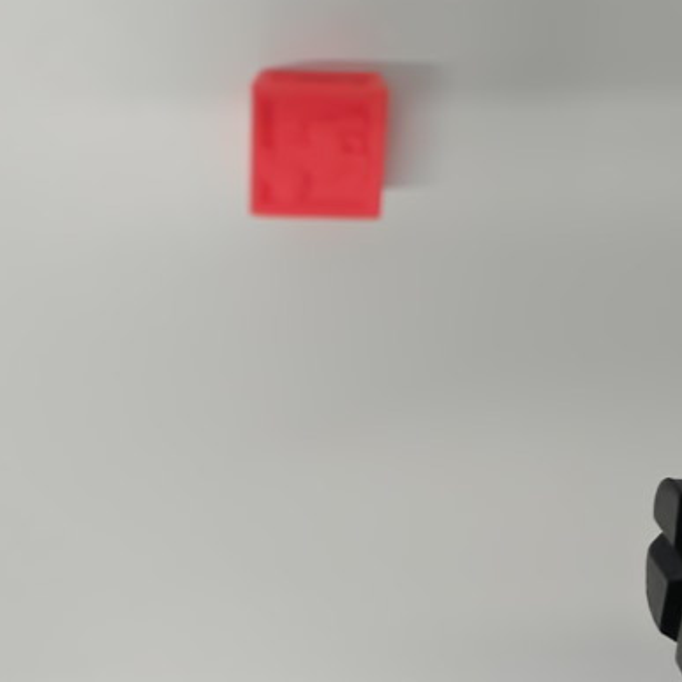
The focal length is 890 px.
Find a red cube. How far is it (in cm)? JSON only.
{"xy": [316, 118], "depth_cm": 35.5}
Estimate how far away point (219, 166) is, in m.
0.41
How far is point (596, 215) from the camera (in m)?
0.41
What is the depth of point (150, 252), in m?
0.42
